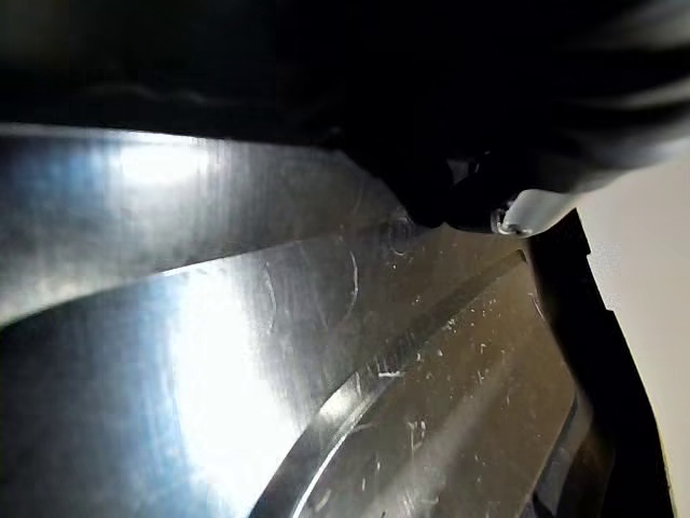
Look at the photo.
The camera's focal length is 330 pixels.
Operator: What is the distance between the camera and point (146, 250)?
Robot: 0.084 meters
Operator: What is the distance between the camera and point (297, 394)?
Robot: 0.082 meters
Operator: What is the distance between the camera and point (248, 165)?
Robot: 0.103 meters
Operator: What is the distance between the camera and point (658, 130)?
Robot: 0.045 meters
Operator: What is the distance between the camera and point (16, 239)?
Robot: 0.066 meters
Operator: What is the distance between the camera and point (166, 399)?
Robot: 0.069 meters
